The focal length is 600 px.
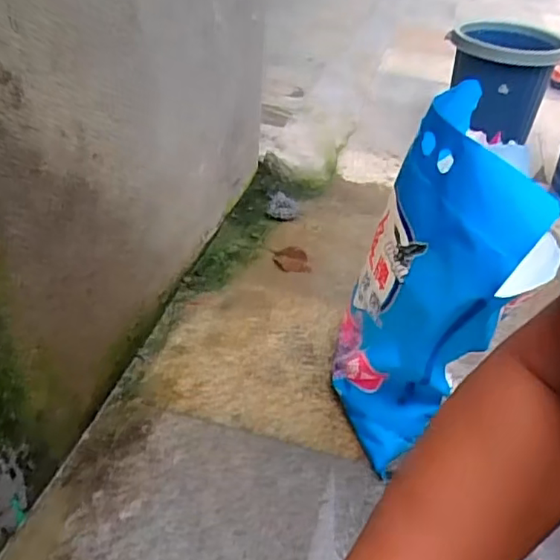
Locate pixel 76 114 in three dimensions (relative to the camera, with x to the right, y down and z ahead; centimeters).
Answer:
(-20.2, -16.4, 58.9)

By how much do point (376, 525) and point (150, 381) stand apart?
1.895 ft

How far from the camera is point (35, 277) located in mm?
587

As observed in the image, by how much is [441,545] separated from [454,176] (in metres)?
0.38

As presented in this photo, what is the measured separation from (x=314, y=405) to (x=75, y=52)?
1.714 feet

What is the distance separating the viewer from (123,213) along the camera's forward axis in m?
0.74

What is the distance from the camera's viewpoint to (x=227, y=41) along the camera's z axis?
0.89 meters

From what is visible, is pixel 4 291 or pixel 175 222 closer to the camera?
pixel 4 291

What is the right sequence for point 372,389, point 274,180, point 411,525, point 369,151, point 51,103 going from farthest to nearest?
point 369,151 > point 274,180 > point 372,389 > point 51,103 > point 411,525

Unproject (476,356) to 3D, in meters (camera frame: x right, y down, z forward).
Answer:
(0.232, 0.090, 0.705)

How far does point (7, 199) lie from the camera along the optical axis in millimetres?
523

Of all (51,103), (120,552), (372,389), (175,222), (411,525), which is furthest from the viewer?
(175,222)

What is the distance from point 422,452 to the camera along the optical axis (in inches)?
12.91

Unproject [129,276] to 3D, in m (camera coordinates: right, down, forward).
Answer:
(-0.199, -0.005, 0.792)

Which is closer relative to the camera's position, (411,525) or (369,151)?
(411,525)

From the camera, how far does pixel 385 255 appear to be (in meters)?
0.69

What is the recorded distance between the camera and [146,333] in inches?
34.84

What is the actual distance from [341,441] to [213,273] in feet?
1.28

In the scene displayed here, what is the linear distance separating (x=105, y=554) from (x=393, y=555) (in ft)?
1.51

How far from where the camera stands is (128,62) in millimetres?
651

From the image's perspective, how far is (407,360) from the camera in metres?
0.69

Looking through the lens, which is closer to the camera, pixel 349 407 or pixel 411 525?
pixel 411 525

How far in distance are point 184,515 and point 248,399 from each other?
183 mm
